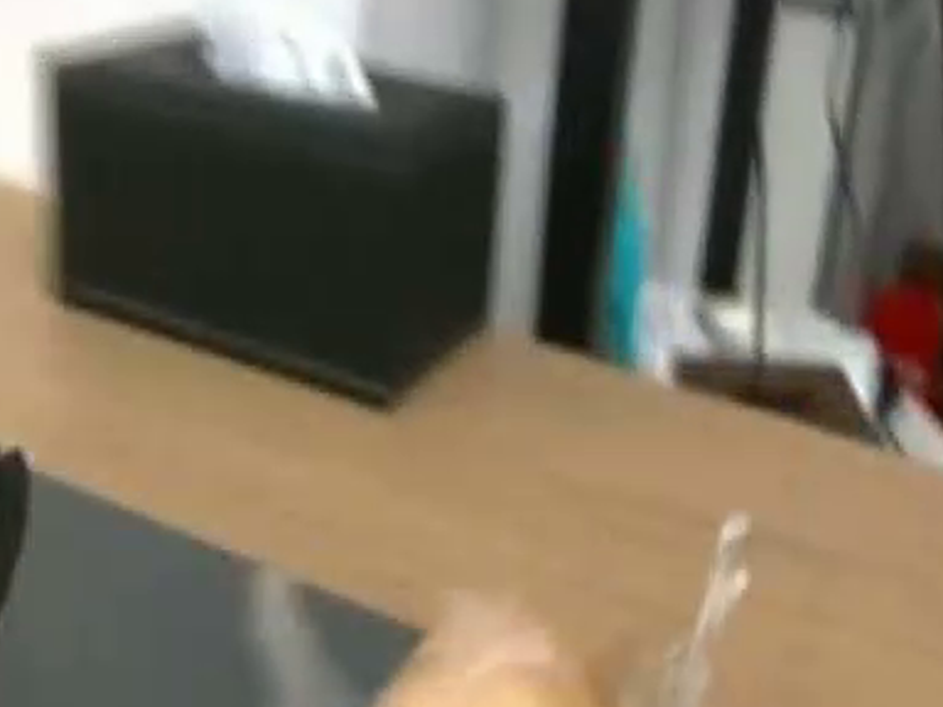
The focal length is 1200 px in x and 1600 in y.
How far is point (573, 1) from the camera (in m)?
0.729
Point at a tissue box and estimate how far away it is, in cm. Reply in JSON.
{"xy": [268, 219], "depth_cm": 56.3}
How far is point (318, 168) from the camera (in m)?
0.544
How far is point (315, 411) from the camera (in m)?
0.555
